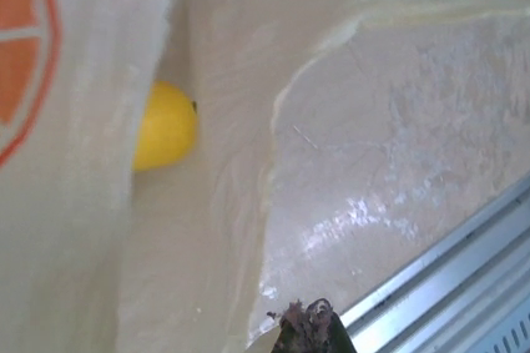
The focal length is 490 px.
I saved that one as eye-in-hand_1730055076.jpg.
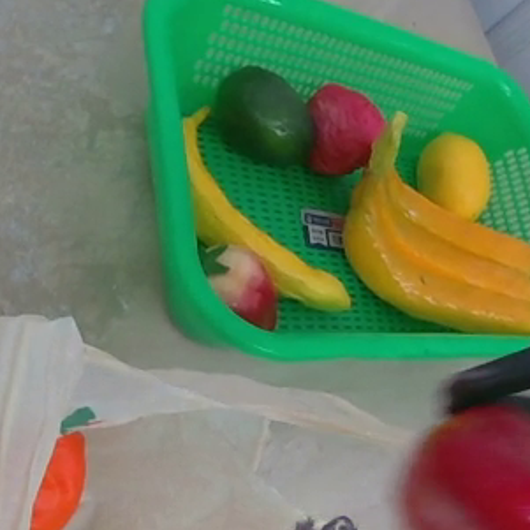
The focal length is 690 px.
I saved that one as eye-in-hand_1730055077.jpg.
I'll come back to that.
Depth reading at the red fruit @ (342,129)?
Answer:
Approximately 521mm.
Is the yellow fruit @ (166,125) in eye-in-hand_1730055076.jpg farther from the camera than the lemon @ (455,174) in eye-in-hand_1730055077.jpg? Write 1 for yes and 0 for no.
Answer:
0
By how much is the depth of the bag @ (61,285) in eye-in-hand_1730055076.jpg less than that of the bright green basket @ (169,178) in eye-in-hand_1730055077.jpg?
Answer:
123mm.
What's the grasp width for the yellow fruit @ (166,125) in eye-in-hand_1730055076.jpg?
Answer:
Approximately 29mm.
